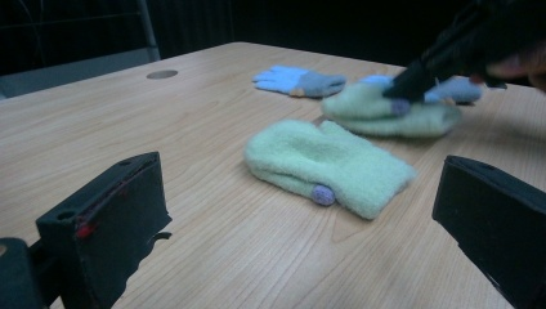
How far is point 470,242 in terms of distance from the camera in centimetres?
7.8

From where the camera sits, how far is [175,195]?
20.2 cm

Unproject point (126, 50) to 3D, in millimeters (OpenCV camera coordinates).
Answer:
(-787, -560, 1494)

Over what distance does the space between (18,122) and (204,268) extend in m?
0.318

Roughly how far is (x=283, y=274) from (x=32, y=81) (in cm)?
167.2

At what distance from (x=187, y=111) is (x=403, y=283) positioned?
0.277 metres

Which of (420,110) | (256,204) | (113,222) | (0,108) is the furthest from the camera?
(0,108)

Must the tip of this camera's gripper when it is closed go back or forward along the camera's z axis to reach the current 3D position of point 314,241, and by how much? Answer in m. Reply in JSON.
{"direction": "forward", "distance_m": 0.050}

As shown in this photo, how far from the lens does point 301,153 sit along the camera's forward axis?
0.207 meters

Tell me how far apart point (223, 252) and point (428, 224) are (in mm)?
125

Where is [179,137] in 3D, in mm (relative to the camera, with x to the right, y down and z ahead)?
(-92, -18, 276)

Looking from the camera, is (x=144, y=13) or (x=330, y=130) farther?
(x=144, y=13)

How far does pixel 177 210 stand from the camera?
7.45 inches

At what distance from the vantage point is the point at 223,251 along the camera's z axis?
0.159 meters

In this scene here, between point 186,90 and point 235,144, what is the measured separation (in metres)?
0.174

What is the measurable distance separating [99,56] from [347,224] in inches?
68.32

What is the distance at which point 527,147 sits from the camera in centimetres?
24.0

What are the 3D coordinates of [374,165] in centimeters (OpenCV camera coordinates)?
(7.0, 0.7, 19.4)

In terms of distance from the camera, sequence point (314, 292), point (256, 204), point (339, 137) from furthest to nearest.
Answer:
point (339, 137) → point (256, 204) → point (314, 292)

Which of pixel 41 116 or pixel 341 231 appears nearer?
pixel 341 231

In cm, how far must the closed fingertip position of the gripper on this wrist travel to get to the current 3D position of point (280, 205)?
8.1

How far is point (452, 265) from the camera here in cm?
14.7

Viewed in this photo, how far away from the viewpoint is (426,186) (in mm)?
202

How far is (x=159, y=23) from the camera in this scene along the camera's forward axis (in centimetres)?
142.8

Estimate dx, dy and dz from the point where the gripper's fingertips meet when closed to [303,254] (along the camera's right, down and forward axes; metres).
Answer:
(0.007, 0.048, 0.043)

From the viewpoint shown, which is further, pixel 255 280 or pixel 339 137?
pixel 339 137

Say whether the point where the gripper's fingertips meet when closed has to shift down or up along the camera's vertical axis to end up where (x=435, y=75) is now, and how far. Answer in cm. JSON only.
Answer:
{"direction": "up", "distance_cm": 7.2}
